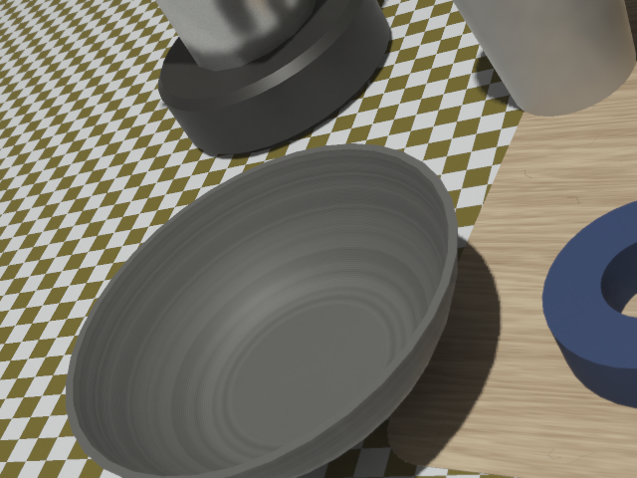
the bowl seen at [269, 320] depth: 0.407 meters
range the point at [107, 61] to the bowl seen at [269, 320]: 0.318 meters
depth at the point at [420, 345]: 0.307 meters
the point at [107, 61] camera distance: 0.670 meters
